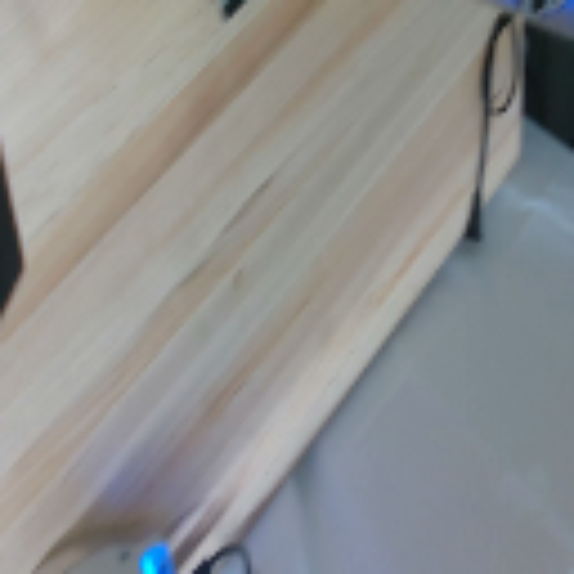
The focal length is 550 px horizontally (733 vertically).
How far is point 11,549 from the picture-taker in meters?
0.477

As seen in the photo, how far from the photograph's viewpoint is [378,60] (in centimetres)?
56.7

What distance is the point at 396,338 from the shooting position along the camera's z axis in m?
0.762

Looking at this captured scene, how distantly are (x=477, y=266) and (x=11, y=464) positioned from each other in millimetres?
616

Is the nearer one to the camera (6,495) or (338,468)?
(6,495)

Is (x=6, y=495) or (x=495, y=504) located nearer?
(x=6, y=495)

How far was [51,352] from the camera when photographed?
1.447 feet

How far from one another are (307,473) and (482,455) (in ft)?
0.709

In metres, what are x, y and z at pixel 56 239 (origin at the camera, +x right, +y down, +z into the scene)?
(-0.172, -0.025, 0.414)

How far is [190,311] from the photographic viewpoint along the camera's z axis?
1.692ft

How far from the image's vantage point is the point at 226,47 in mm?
450

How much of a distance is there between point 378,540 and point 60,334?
16.27 inches

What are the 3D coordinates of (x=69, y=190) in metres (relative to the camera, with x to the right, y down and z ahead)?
(-0.159, -0.052, 0.407)

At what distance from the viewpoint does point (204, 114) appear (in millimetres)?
458

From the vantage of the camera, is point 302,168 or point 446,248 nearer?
point 302,168

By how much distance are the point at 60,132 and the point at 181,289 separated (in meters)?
0.151

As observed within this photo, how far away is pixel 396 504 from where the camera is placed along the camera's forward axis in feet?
2.215

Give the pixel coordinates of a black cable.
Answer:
[491,114]
